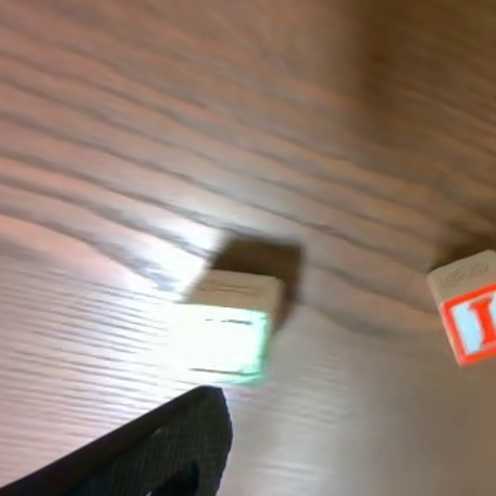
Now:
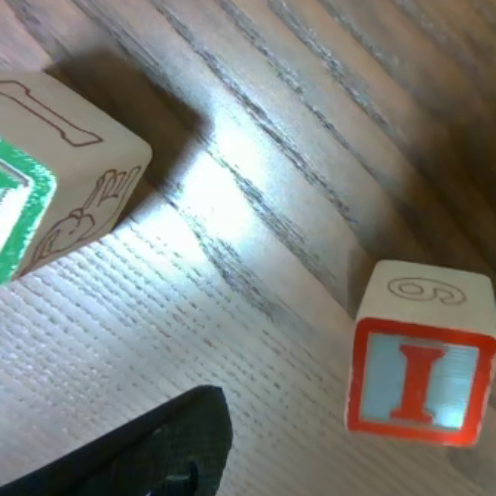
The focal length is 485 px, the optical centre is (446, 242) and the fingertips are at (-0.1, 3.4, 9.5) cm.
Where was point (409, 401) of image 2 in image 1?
[486, 333]
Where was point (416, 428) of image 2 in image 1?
out of view
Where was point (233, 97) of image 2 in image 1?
[309, 227]
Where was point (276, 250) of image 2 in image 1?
[370, 298]
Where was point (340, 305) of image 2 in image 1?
[421, 309]
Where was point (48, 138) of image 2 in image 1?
[245, 298]
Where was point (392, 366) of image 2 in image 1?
[469, 319]
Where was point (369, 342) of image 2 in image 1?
[452, 313]
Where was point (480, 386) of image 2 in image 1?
out of view
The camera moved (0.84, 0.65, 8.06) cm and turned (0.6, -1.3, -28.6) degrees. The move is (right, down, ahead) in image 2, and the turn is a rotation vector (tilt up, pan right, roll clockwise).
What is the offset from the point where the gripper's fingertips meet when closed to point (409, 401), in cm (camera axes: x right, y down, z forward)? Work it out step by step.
Match in image 1: (486, 333)
Lens distortion: small
Corrected for the turn = (486, 333) rotated by (-0.6, 1.3, 28.6) degrees = (447, 349)
Parallax in y = 349 - 401 = -52 px
Pixels from centre = 349 - 242 = 107 px
Depth = (focal length * move down - pixels from centre * move ahead) / parallax = (485 * 0.65 - 107 * 8.06) / (-52) = (315.25 - 862.42) / (-52) = -547.17 / (-52) = 10.5 cm
Right of the camera = (x - centre x) * depth / focal length = (409 - 446) * 10.5 / 485 = -0.8 cm
Down from the camera = (y - centre y) * depth / focal length = (401 - 242) * 10.5 / 485 = 3.4 cm
From the fingertips = (right, down, depth) - fingertips = (-0.8, 3.4, 10.5) - (-0.1, 3.4, 9.5) = (-0.7, 0.0, 1.0) cm
Is that point where the fingertips would close? maybe
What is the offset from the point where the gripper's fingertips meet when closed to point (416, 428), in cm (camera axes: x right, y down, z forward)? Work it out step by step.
Match in image 1: out of view, so can't triangulate
Estimated depth: about 10.6 cm
Right of the camera = (x - centre x) * depth / focal length = (416 - 446) * 10.6 / 485 = -0.7 cm
Down from the camera = (y - centre y) * depth / focal length = (428 - 242) * 10.6 / 485 = 4.1 cm
From the fingertips = (right, down, depth) - fingertips = (-0.7, 4.1, 10.6) - (-0.1, 3.4, 9.5) = (-0.6, 0.7, 1.1) cm
Is that point where the fingertips would close? maybe
